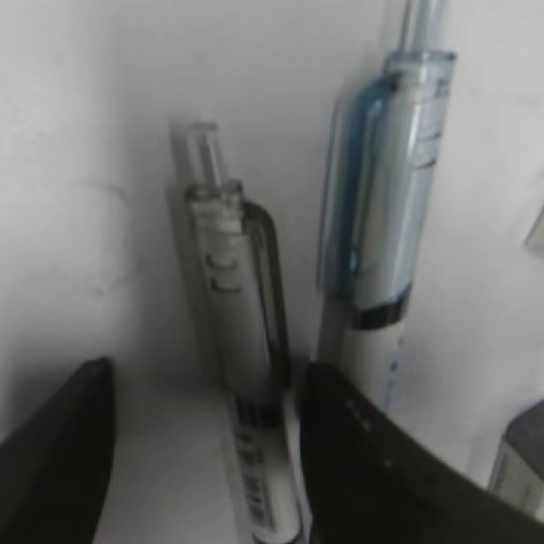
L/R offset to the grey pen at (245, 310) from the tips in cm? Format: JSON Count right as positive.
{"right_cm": 0.8}
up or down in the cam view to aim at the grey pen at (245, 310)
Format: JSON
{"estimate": "up"}
